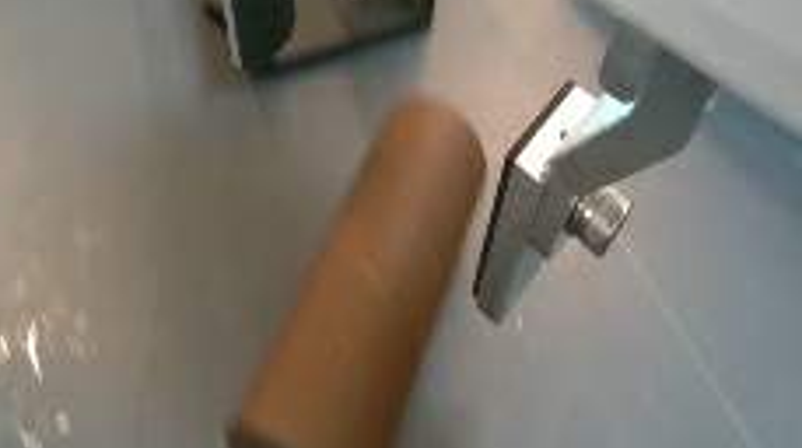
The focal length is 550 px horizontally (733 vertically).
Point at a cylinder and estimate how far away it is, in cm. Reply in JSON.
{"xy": [316, 421], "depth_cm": 12.9}
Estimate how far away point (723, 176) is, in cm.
21.9
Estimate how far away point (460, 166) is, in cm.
17.2
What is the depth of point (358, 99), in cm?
24.1
